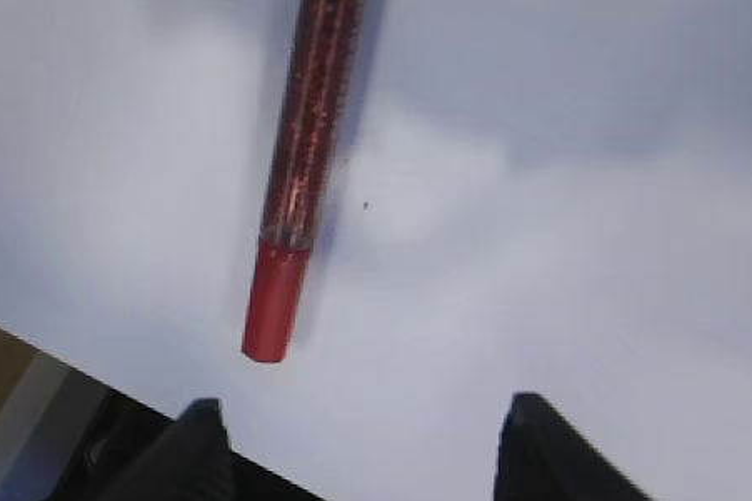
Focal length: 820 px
How big a vertical shift, in the gripper's own frame, aims the gripper at the slim red glitter glue stick at column 309, row 112?
up 2.4 centimetres
how far sideways is the slim red glitter glue stick at column 309, row 112 from the tool tip
left 1.0 centimetres
Teleop check — nudging the hand 4 centimetres forward, would it still be short of the slim red glitter glue stick at column 309, row 112? (yes/no)
yes
